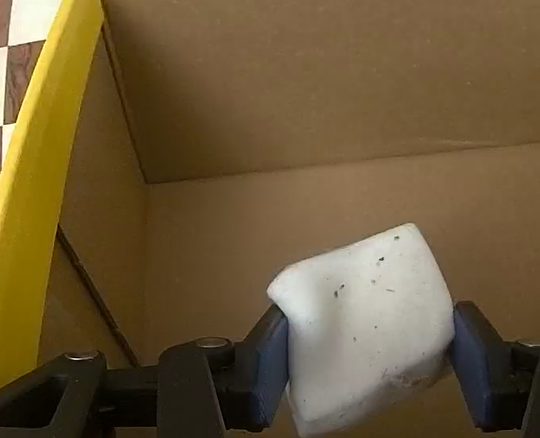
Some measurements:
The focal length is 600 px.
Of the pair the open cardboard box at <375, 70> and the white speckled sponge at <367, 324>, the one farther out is the open cardboard box.
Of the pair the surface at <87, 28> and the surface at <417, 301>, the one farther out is the surface at <87, 28>.
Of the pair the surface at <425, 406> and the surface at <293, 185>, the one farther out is the surface at <293, 185>.
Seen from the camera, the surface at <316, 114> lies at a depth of 10 inches.
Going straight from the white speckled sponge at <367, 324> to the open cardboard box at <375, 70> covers 5 inches.
